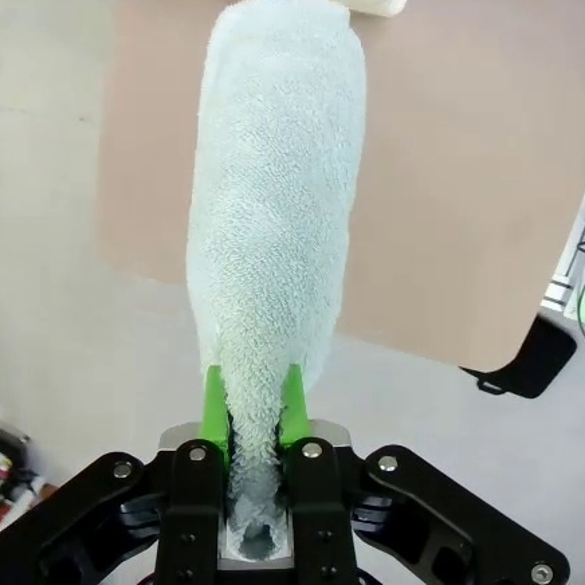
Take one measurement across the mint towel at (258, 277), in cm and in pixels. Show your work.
Actual span ~ 5.4 cm
Endpoints: (187, 270), (342, 287)
Span in the image = sqrt((342 - 187)**2 + (287 - 270)**2) = 156 px
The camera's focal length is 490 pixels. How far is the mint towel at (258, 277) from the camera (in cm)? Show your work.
Distance from the camera = focal length * actual span / span in the image = 490 * 5.4 / 156 = 17.0 cm
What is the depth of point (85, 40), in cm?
140.5
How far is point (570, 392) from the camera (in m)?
1.459
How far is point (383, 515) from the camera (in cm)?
10.2
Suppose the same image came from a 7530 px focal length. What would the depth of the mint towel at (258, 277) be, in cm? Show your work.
Distance from the camera = focal length * actual span / span in the image = 7530 * 5.4 / 156 = 260.7 cm
